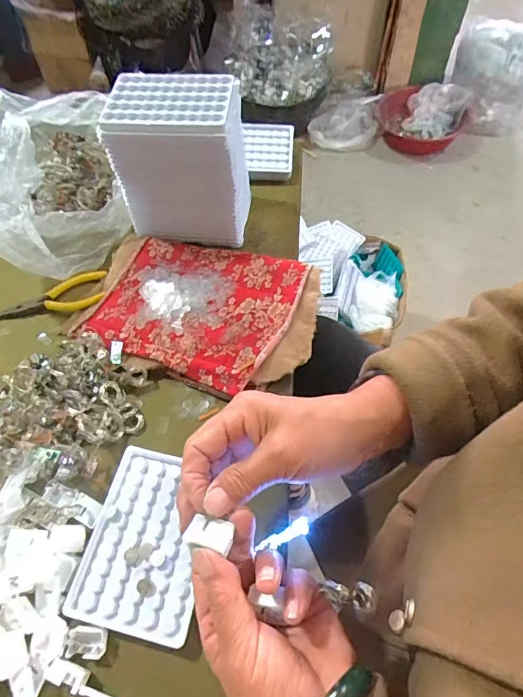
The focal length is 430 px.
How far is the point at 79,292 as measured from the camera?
1.562 feet

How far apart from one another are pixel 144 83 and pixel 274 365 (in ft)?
1.011

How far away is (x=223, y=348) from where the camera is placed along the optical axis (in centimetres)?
42.6

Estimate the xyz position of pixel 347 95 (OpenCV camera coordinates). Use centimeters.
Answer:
(35.7, -105.0, 176.9)

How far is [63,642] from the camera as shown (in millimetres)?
307

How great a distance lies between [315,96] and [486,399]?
5.091 feet

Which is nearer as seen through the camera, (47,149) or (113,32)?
(47,149)

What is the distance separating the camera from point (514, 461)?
231mm

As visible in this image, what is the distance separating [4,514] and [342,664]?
27.4cm

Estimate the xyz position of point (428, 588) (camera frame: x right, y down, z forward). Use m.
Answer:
(0.095, 0.137, 0.242)

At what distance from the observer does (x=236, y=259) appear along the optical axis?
0.476 metres

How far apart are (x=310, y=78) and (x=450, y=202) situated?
672 millimetres

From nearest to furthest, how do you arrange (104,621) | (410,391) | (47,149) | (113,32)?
(410,391) < (104,621) < (47,149) < (113,32)

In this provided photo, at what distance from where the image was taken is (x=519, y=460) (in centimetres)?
22.8

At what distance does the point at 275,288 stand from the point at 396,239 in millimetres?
1146

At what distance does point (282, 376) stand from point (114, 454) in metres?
0.169

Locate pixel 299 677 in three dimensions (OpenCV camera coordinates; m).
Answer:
(0.020, 0.168, 0.218)

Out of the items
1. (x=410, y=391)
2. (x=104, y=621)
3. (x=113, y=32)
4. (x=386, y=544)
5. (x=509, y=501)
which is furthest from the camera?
(x=113, y=32)

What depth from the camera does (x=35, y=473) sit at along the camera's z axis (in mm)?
368

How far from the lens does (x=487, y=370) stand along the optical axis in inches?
11.24

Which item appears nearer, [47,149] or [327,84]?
[47,149]

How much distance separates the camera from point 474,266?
4.439 feet

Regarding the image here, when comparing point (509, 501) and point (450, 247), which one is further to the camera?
point (450, 247)
